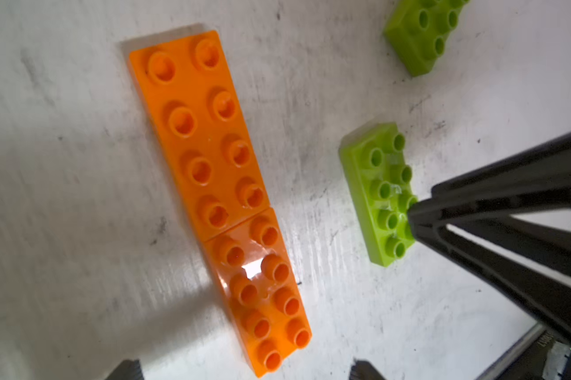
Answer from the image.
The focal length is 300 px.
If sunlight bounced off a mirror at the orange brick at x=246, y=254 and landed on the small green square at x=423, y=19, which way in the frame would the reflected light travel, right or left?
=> right
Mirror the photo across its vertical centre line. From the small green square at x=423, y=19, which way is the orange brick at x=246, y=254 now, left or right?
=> right
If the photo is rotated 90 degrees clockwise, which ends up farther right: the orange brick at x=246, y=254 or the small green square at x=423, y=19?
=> the small green square
